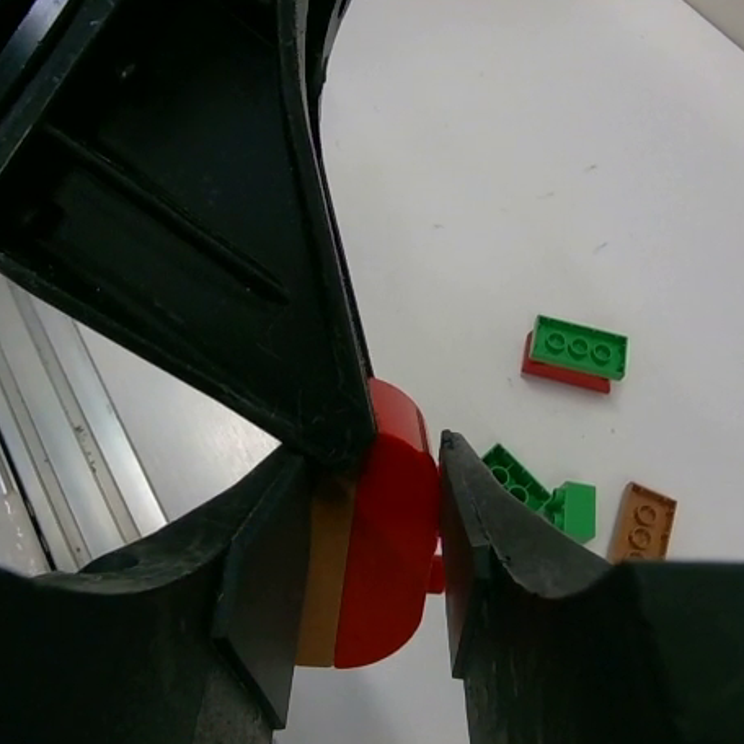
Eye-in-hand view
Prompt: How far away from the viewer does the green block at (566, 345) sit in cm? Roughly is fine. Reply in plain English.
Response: About 44 cm.

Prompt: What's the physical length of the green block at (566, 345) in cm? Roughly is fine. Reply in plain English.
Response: Looks like 6 cm.

